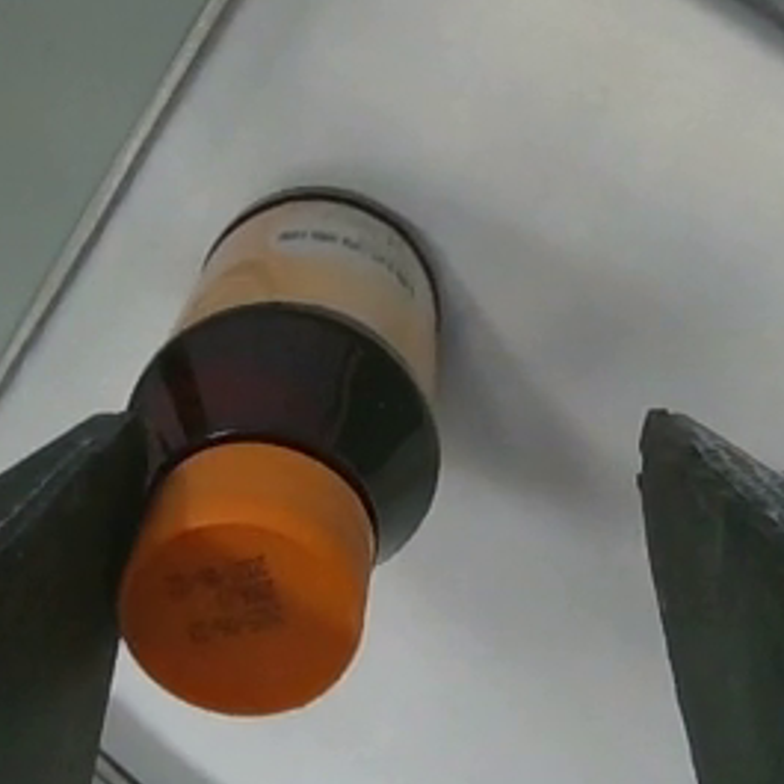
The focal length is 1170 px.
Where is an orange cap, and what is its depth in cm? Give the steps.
Position in the image: (252, 554)
Endpoints: (208, 709), (294, 451)
Span in the image = sqrt((294 - 208)^2 + (709 - 451)^2) = 272 px
Physical span ≈ 3.1 cm
Depth = focal length * physical span / span in the image = 1170 * 3.1 / 272 = 13.3 cm
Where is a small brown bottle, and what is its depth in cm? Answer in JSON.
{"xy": [288, 415], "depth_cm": 14.5}
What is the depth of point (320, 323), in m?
0.159
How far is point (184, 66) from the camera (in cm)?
23.1
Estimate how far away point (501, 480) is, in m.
0.221
